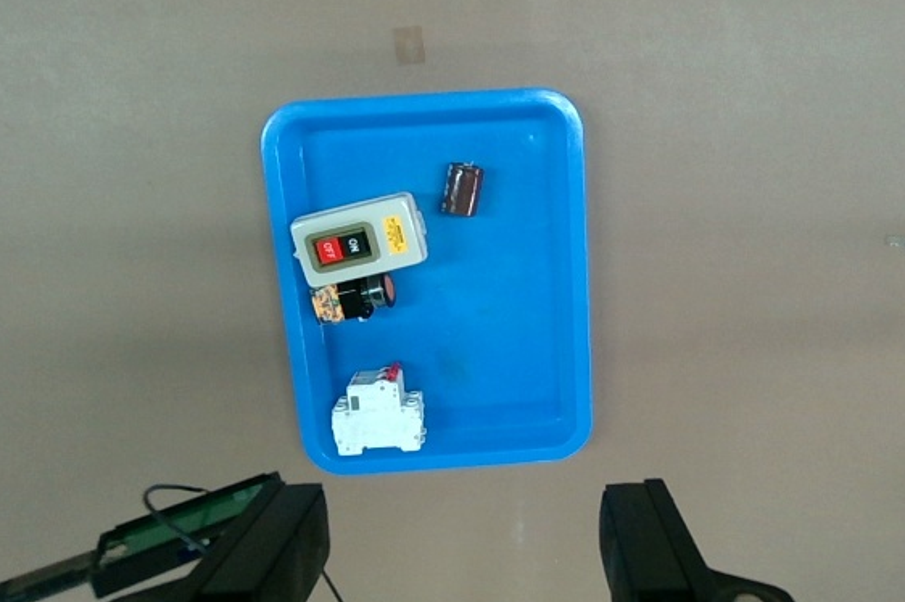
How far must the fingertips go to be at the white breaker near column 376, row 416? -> Approximately 16 inches
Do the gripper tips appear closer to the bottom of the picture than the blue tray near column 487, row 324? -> Yes
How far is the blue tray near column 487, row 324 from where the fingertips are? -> Approximately 16 inches
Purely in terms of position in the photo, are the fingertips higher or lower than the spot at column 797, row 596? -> Higher
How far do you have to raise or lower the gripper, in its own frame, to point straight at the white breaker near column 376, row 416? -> 4 inches down
